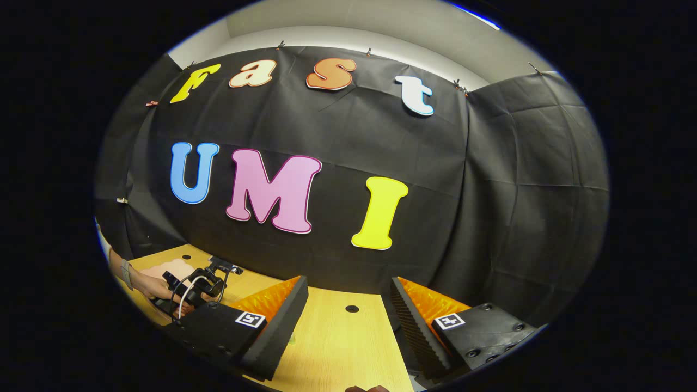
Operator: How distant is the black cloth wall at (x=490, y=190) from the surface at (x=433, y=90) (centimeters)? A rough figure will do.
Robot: 57cm
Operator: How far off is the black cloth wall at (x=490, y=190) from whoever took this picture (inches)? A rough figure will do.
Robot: 19in
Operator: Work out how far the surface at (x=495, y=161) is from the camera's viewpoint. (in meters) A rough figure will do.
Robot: 0.47m
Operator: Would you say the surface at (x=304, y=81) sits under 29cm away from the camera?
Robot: No
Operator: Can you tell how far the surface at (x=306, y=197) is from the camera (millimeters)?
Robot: 597mm
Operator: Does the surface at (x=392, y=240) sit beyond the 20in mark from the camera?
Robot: Yes
